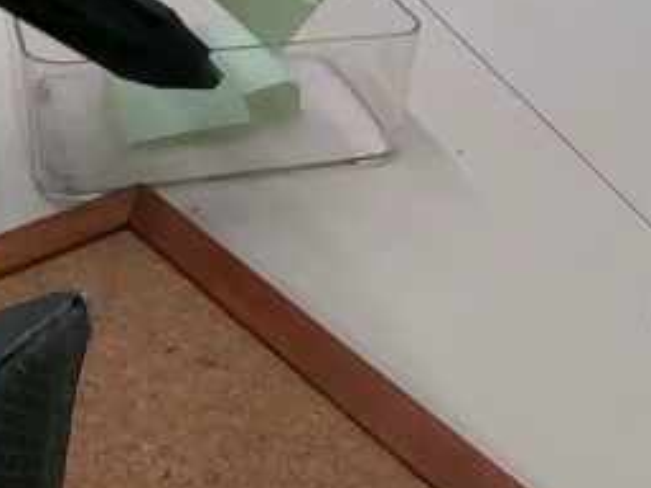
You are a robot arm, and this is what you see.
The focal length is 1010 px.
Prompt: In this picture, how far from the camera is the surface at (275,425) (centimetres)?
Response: 27.4 centimeters or so.

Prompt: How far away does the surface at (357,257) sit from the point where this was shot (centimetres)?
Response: Somewhere near 34.9 centimeters.

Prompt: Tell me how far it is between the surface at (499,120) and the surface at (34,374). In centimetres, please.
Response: Around 37.8 centimeters, point to point.

